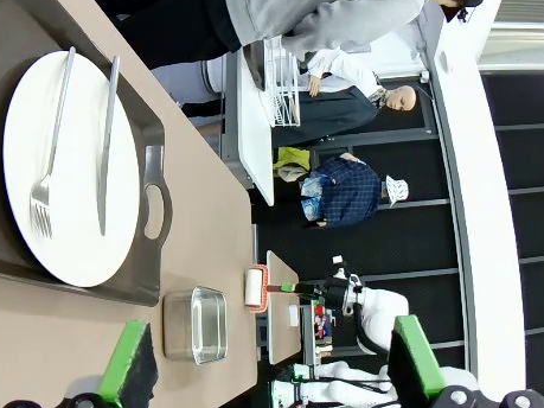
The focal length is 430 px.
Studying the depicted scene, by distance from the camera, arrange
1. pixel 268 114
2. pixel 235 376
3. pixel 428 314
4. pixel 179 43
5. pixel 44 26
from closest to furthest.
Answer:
pixel 44 26
pixel 235 376
pixel 179 43
pixel 268 114
pixel 428 314

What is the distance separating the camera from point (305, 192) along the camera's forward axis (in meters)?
3.46

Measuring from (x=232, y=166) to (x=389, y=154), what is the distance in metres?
3.26

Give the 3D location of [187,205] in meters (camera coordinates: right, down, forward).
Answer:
(-0.161, 0.003, 0.813)

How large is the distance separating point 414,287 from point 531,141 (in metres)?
1.87

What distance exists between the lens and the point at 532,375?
313.9cm

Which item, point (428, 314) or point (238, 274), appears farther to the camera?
point (428, 314)

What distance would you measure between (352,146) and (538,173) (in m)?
1.96

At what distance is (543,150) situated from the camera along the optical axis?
11.938 ft

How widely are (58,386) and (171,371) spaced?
29.3 centimetres

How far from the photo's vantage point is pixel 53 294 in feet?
1.30

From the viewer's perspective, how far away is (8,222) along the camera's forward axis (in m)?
0.34

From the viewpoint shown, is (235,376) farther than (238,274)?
No

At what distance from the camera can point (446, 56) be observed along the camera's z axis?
4057 mm

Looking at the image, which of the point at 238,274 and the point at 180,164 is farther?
the point at 238,274

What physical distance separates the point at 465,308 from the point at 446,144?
1641 mm

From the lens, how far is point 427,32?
3.91 meters

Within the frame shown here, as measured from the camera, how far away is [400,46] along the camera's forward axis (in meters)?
4.21

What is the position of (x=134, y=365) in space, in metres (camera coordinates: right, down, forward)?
(-0.042, 0.049, 0.121)

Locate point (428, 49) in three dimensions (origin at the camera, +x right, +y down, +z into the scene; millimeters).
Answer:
(1630, -1610, 4091)

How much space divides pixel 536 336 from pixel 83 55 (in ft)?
13.22

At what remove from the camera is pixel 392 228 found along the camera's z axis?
4.12 metres

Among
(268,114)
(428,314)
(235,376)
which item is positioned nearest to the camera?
(235,376)
